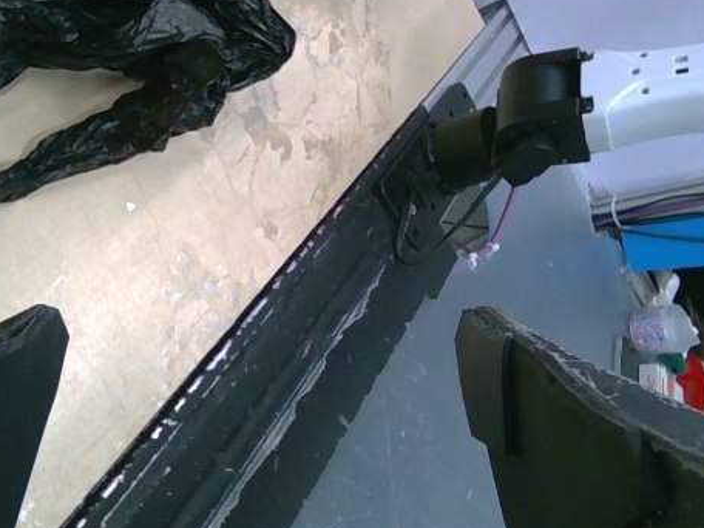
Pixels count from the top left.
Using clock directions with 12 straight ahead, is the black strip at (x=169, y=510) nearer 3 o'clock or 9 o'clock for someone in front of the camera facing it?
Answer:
3 o'clock.
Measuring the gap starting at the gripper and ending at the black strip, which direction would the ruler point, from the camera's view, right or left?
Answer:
Left.
